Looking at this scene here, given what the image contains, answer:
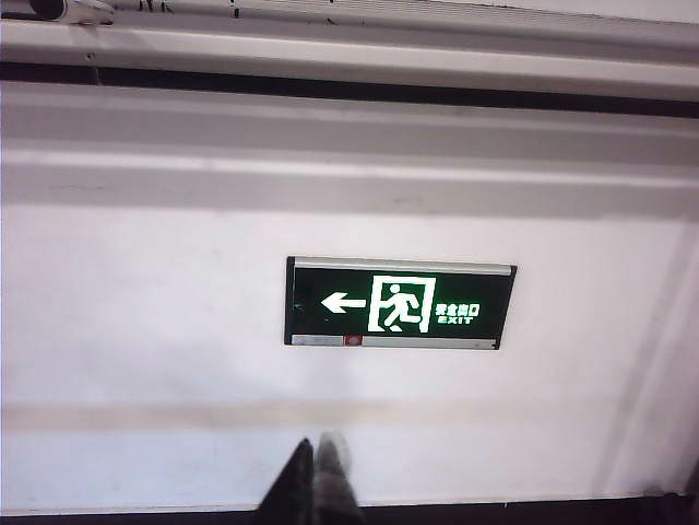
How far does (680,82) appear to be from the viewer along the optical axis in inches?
14.43

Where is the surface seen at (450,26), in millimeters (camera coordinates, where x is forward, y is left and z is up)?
(380, -72, 178)

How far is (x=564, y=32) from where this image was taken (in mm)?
387

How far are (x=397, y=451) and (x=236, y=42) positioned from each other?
18.40 inches

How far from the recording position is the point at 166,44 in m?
0.31

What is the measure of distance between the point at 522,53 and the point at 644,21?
0.11 metres

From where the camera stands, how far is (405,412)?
0.56 m

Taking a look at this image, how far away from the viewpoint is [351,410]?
1.814ft

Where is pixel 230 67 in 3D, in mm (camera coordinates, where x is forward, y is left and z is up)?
(329, 82, 127)

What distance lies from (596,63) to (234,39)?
25.8cm

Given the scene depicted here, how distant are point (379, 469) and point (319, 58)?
469 millimetres

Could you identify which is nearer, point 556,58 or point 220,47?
point 220,47

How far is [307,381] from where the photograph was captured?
1.735 ft

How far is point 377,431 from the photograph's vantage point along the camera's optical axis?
0.57 meters

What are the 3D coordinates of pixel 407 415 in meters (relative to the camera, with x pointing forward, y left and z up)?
(0.566, -0.059, -0.175)

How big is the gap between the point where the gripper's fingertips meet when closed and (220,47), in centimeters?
28.5

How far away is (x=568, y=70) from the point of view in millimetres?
362

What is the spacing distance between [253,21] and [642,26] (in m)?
0.30

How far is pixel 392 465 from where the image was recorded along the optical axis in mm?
592

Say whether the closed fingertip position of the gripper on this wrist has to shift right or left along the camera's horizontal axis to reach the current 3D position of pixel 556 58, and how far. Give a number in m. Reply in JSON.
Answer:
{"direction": "right", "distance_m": 0.153}

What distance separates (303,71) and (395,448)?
0.43 meters
